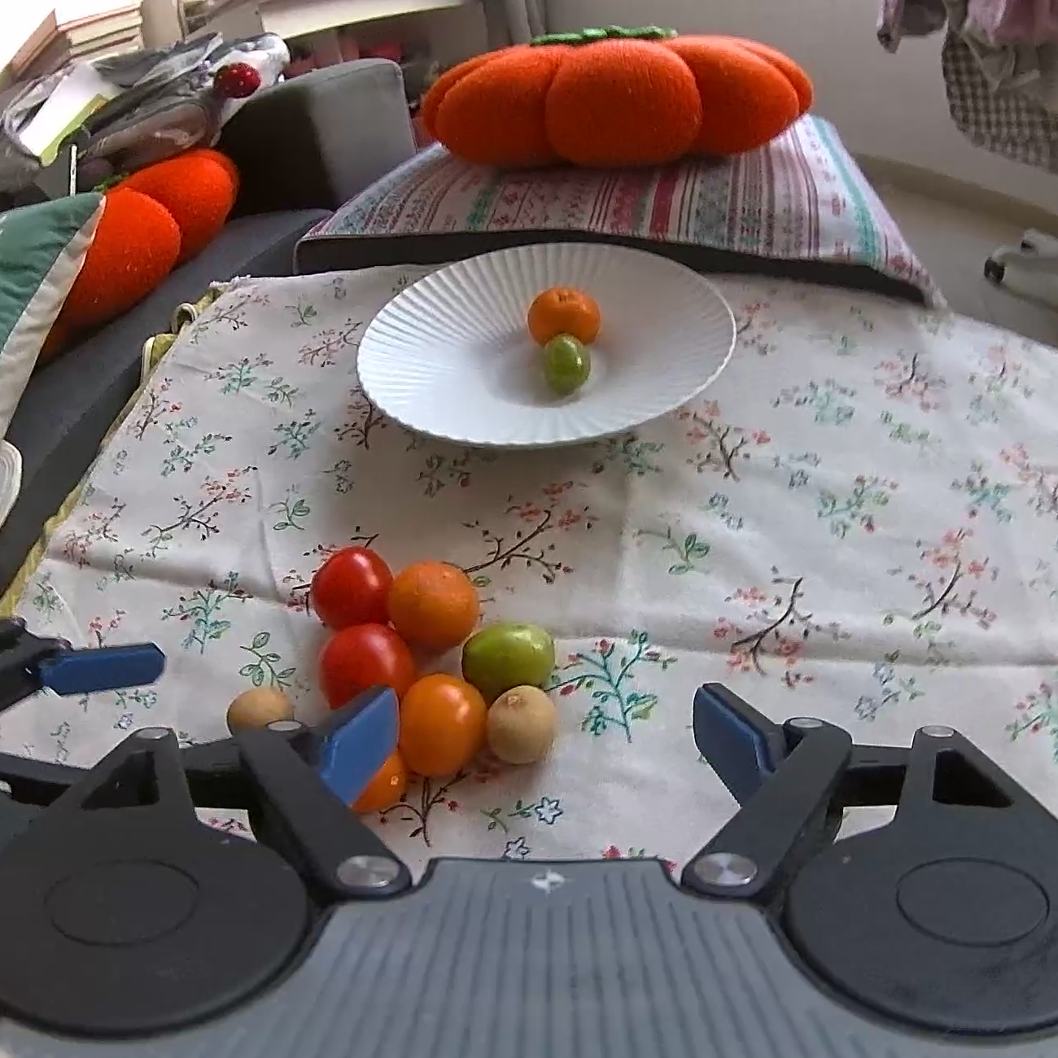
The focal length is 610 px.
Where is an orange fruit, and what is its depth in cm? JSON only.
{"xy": [561, 310], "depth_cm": 33.2}
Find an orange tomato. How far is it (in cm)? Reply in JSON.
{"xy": [443, 710], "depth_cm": 20.4}
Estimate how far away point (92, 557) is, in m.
0.303
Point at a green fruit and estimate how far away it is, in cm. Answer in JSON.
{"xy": [507, 655], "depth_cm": 21.8}
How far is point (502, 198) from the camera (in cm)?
44.2
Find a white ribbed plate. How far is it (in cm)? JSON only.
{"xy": [448, 358], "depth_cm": 34.8}
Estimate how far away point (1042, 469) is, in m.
0.269
